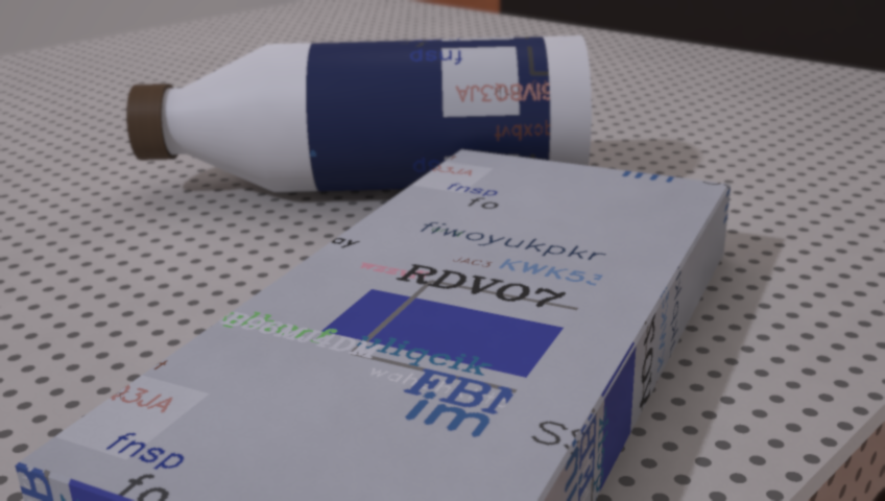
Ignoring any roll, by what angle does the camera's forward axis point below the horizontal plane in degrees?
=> 24
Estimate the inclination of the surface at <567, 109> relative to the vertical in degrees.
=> 18
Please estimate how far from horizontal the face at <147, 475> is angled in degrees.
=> 0
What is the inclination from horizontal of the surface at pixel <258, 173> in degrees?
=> 60
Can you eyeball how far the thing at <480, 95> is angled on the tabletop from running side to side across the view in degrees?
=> 0
